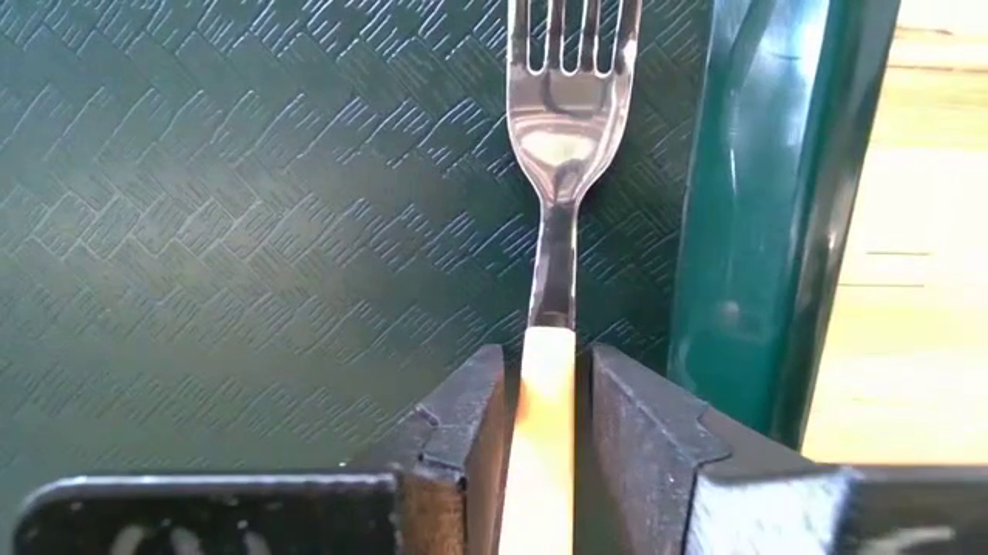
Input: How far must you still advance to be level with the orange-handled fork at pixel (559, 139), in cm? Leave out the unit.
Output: 0.6
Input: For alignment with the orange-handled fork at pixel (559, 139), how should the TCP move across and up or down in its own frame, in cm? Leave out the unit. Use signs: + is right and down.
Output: 0.1, -4.7
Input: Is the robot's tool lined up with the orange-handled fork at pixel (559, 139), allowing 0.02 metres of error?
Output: No.
